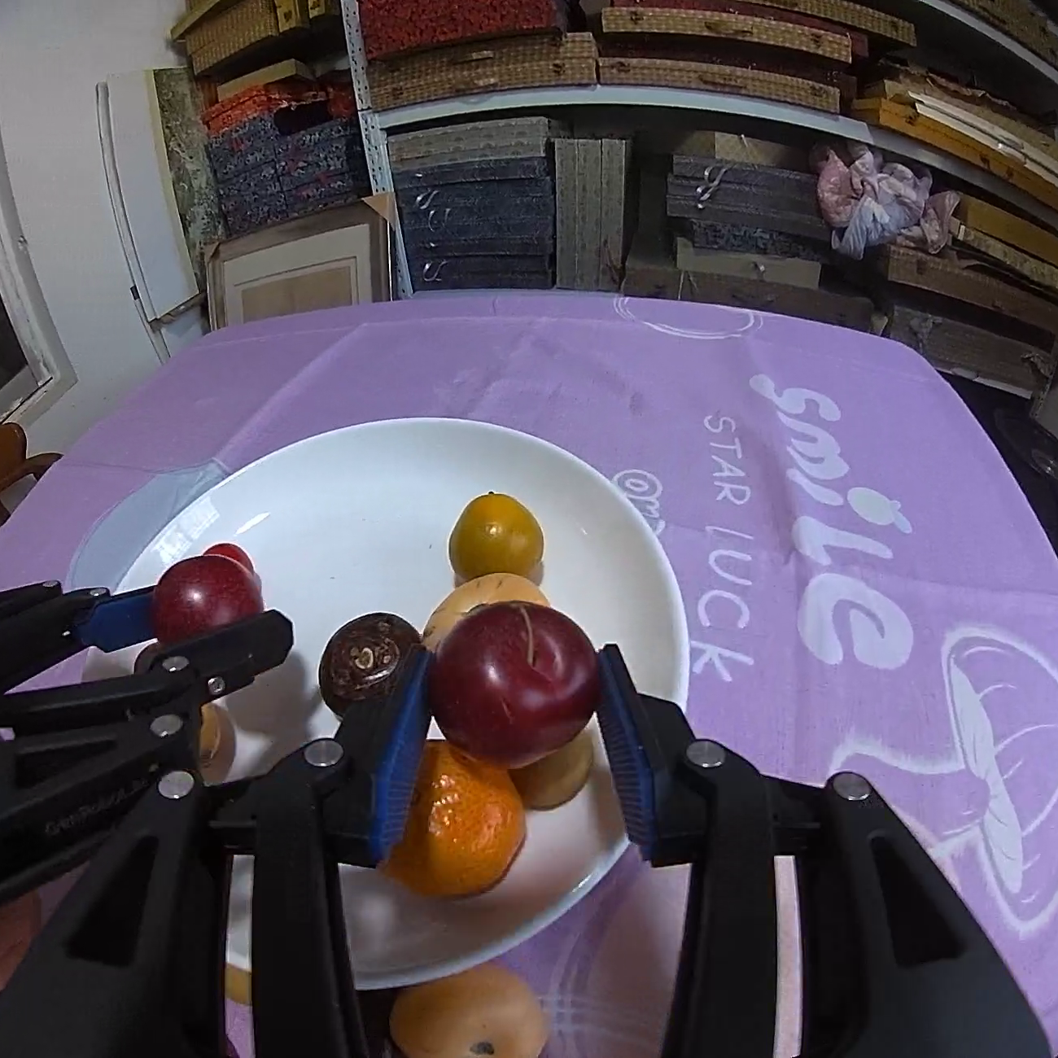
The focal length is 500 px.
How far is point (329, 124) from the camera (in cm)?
92.6
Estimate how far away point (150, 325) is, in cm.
108.0
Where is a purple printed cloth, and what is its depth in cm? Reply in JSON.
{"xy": [884, 615], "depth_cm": 18.8}
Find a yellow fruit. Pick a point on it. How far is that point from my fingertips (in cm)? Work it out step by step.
Where the fingertips would meet: at (516, 674), depth ≈ 12.9 cm
Yellow fruit: at (495, 534), depth ≈ 19.0 cm
Ahead = object depth − fingertip depth = 19.0 − 12.9 = 6.1 cm
Right of the fingertips ≈ -0.8 cm
Down from the fingertips ≈ -3.7 cm
Straight-line distance = √(ahead² + right² + down²) = √(6.1² + (-0.8)² + (-3.7)²) = 7.2 cm
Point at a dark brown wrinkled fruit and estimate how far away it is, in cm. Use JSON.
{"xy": [364, 655], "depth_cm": 16.8}
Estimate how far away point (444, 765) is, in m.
0.121
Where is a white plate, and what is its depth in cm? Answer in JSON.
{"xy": [346, 519], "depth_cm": 25.3}
